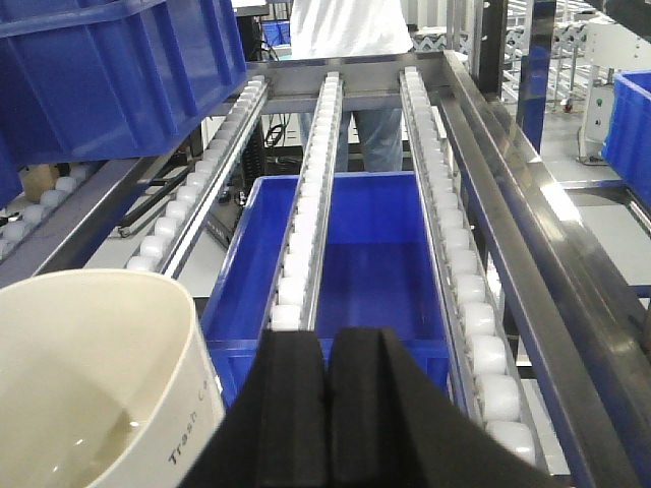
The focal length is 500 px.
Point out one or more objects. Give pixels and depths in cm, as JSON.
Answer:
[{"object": "bin", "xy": [93, 386], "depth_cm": 30.7}, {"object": "person", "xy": [351, 27], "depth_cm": 146.8}, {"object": "roller tracks", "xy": [306, 225], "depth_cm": 51.0}]

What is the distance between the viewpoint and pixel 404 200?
100.7 cm

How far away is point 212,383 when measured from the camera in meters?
0.246

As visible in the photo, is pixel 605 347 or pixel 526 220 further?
pixel 526 220

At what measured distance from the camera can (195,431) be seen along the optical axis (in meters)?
0.219

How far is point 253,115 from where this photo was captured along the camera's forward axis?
870 mm

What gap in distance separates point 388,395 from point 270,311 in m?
0.331

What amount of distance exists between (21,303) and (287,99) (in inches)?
30.06

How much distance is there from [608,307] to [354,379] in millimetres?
316

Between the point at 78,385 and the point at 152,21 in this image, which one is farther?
the point at 152,21

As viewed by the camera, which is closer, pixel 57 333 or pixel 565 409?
pixel 57 333

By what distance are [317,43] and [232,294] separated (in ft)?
3.095

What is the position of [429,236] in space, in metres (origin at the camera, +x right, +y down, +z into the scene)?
(0.100, 0.010, 0.503)

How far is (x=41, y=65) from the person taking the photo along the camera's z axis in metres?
0.559

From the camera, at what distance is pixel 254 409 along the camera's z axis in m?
0.085

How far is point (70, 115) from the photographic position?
0.590m

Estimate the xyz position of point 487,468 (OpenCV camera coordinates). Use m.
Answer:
(0.021, 0.032, 0.068)

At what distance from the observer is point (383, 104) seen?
3.217ft
